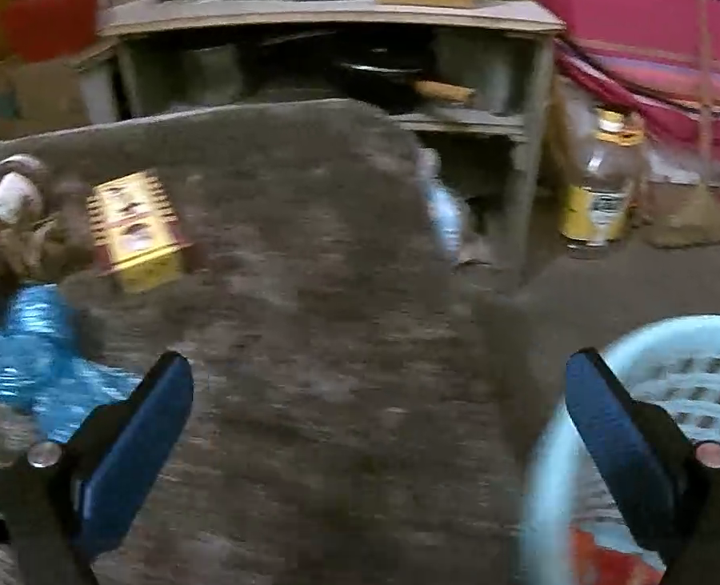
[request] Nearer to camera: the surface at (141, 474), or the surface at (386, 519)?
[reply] The surface at (141, 474)
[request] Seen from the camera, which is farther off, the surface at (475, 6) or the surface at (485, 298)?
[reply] The surface at (485, 298)
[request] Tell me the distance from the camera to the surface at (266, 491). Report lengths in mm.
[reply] Approximately 186 millimetres
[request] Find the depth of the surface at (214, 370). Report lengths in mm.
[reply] Approximately 234 millimetres
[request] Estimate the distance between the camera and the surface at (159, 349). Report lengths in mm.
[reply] Approximately 244 millimetres
